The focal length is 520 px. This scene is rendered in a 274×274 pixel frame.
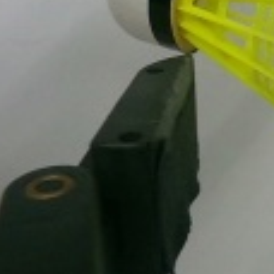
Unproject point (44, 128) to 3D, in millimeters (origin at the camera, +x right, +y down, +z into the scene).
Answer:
(-36, -4, 231)

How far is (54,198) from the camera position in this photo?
0.078m

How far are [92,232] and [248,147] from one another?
0.156 metres

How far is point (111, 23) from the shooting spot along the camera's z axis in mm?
233

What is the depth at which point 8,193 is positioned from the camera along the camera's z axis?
0.081 m

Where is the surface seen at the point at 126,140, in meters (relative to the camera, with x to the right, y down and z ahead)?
(-0.001, 0.001, 0.083)

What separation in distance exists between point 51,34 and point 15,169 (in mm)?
58

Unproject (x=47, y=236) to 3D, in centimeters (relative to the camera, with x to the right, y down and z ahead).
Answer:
(-1.1, 1.2, 7.1)

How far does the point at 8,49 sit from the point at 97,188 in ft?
0.554

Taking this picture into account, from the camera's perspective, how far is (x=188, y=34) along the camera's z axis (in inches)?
4.91

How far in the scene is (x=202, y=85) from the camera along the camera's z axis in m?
0.224

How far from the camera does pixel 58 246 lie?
0.225 ft

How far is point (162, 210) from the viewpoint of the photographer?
0.268 feet

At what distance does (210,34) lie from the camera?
0.397ft

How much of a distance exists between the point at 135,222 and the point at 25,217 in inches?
0.63

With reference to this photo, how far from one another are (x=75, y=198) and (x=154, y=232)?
0.52 inches

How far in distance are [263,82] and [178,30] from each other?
25 millimetres

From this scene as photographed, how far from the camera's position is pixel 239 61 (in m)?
0.117
